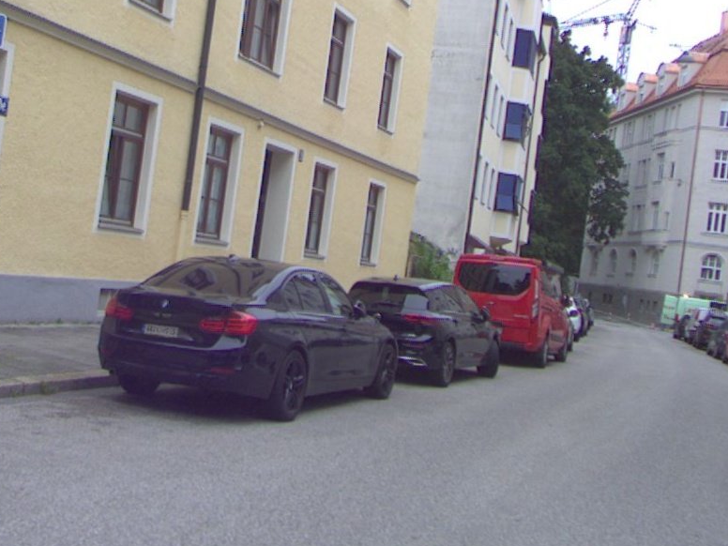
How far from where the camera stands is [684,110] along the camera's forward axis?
263ft

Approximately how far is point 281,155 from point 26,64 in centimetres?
850

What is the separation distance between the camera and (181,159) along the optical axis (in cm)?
1514

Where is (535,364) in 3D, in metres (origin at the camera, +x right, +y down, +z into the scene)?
(3.44, 1.81, 20.38)

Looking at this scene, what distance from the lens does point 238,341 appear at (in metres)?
7.93

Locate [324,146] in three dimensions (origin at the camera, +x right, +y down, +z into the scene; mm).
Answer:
(-931, -2694, 20605)

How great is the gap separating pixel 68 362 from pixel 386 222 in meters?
16.2

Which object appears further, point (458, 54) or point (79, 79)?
point (458, 54)

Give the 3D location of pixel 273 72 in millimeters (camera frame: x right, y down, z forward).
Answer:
(-1794, -3763, 17942)

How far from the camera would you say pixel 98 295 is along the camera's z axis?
13.4 m

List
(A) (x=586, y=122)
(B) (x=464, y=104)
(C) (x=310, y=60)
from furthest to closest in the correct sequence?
(A) (x=586, y=122) > (B) (x=464, y=104) > (C) (x=310, y=60)

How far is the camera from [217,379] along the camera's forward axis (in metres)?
7.87

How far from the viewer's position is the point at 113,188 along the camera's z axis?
13888 mm

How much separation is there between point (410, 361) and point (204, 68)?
5.98 metres

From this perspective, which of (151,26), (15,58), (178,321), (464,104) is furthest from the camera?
(464,104)

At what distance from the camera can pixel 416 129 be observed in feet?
86.8

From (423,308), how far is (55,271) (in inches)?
203

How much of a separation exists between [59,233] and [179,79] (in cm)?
351

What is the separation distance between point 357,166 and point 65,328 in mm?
11497

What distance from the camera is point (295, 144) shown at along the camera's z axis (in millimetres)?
19165

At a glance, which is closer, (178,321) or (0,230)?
(178,321)

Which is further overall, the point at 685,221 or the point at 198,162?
the point at 685,221

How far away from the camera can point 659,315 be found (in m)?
80.0
